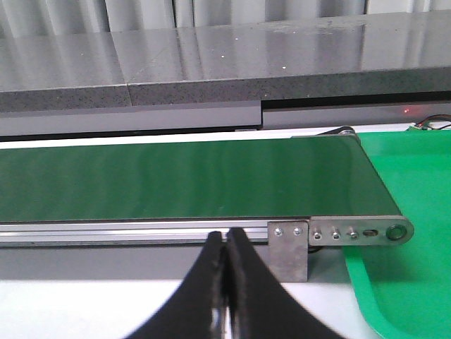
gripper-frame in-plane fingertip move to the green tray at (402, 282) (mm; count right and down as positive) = [152, 136]
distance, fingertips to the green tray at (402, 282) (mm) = 255
